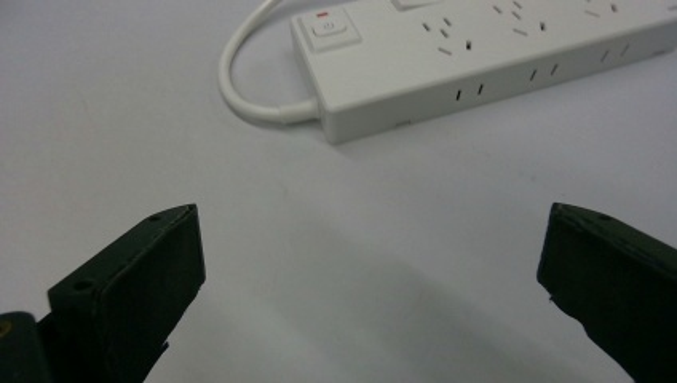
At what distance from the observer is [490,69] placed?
174 millimetres

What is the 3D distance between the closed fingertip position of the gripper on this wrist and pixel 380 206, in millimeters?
51

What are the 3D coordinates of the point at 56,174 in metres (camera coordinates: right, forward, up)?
(-0.150, 0.184, 0.010)

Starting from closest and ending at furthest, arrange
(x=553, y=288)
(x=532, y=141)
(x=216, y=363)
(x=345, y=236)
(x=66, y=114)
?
(x=553, y=288)
(x=216, y=363)
(x=345, y=236)
(x=532, y=141)
(x=66, y=114)

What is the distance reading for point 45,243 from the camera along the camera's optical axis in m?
0.162

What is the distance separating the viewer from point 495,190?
163mm

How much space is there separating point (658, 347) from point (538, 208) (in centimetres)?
10.2

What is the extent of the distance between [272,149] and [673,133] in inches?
8.05

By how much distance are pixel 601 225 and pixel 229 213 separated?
0.141 m

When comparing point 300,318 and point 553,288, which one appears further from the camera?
point 300,318

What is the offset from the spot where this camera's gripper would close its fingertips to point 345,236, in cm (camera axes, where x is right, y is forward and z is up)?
(-0.5, 4.2, -1.2)

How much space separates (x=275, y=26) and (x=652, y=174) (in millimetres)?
238

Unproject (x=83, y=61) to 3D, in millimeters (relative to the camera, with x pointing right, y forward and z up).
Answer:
(-176, 239, 91)

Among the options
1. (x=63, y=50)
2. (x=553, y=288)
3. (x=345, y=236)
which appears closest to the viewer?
(x=553, y=288)

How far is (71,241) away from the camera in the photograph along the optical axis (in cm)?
16.2

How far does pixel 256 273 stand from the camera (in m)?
0.147

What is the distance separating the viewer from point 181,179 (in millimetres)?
177

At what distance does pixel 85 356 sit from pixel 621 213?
0.638ft

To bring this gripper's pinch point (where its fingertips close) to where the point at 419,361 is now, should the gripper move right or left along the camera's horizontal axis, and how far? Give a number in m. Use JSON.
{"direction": "right", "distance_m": 0.021}

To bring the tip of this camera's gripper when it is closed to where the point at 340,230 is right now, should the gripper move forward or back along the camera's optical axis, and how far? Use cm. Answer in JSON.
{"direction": "forward", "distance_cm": 4.4}

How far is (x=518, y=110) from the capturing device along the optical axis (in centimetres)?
18.9

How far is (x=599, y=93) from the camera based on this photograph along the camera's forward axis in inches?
7.58

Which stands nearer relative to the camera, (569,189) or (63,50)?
(569,189)

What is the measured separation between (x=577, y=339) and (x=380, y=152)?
0.112 m

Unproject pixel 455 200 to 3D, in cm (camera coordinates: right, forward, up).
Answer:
(5.5, 16.1, -0.4)

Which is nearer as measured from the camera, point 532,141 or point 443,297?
point 443,297

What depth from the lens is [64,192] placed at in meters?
0.178
